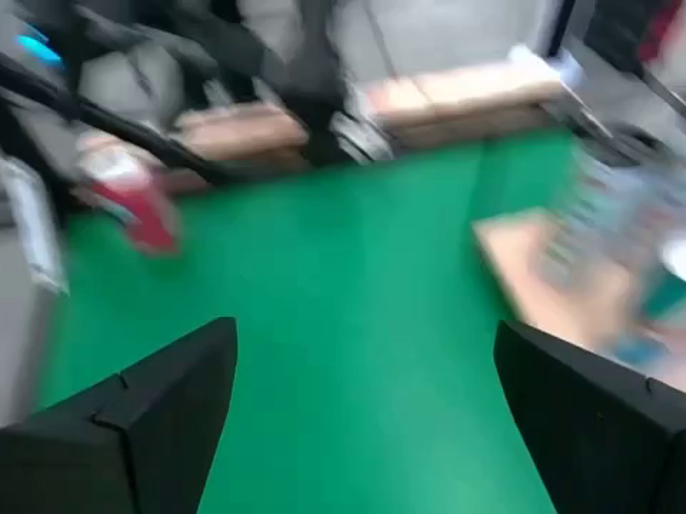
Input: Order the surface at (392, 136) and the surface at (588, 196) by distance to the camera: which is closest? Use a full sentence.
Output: Of the surface at (392, 136) and the surface at (588, 196), the shallower in depth is the surface at (588, 196).
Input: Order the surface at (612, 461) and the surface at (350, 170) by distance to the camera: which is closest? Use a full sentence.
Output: Of the surface at (612, 461) and the surface at (350, 170), the shallower in depth is the surface at (612, 461).
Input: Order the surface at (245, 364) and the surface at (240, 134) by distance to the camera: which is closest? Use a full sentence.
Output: Of the surface at (245, 364) and the surface at (240, 134), the shallower in depth is the surface at (245, 364).
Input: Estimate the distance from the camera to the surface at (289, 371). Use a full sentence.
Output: The depth of the surface at (289, 371) is 47.2 centimetres.
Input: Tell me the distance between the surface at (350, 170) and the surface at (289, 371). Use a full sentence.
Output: The surface at (289, 371) lies at a distance from the surface at (350, 170) of about 30.4 centimetres.
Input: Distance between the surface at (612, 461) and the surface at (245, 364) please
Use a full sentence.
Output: Going straight from the surface at (612, 461) to the surface at (245, 364) covers 43.9 centimetres.
